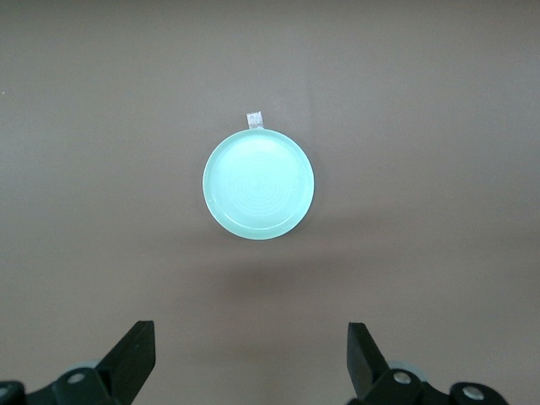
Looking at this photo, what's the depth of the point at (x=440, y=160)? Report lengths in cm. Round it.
approx. 54cm
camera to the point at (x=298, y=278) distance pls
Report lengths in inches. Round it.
approx. 23in
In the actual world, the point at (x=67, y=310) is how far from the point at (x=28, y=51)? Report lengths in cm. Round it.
approx. 44cm
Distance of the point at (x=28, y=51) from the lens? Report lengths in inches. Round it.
approx. 20in
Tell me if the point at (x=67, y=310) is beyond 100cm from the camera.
no
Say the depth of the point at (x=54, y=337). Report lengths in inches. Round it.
approx. 23in
